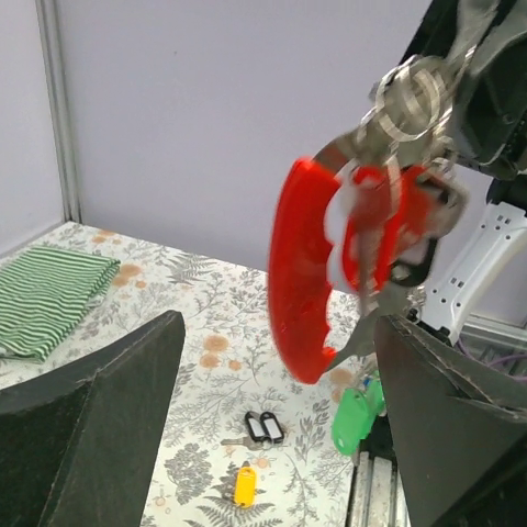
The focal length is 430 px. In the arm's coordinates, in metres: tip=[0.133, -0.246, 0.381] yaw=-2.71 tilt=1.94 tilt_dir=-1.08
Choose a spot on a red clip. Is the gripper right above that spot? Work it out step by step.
Red clip: at (302, 265)
Where the gripper would land: (277, 322)
Offset right in the picture ≈ 0.006 m
Offset up in the picture ≈ 0.005 m
Picture right, in the arm's axes = (cos(yaw), sin(yaw)) = (cos(-2.71), sin(-2.71)) = (-0.908, -0.418)
Picture up, in the arm's axes = (-sin(yaw), cos(yaw)) = (0.418, -0.908)
Move = offset right × picture right + offset up × picture up = 0.006 × (-0.908, -0.418) + 0.005 × (0.418, -0.908) = (-0.003, -0.007) m
Target = tip + move = (0.133, -0.246) + (-0.003, -0.007) = (0.130, -0.253) m
Length of the move = √((-0.003)² + (-0.007)²) = 0.008 m
Lined up (within 0.02 m)? 0.008 < 0.02, so yes
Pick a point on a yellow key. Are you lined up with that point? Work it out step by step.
Yellow key: at (247, 483)
Where the gripper would land: (277, 322)
Offset right in the picture ≈ 0.013 m (measured parallel to the ground, though from here the point appears left of the landing spot)
Offset up in the picture ≈ 0.182 m (measured parallel to the ground, though from here the point appears below the landing spot)
Picture right, in the arm's axes = (cos(yaw), sin(yaw)) = (cos(-2.71), sin(-2.71)) = (-0.908, -0.418)
Picture up, in the arm's axes = (-sin(yaw), cos(yaw)) = (0.418, -0.908)
Move = offset right × picture right + offset up × picture up = 0.013 × (-0.908, -0.418) + 0.182 × (0.418, -0.908) = (0.064, -0.171) m
Target = tip + move = (0.133, -0.246) + (0.064, -0.171) = (0.197, -0.417) m
Length of the move = √(0.064² + (-0.171)²) = 0.183 m
Lined up (within 0.02 m)? 0.183 ≥ 0.02, so no
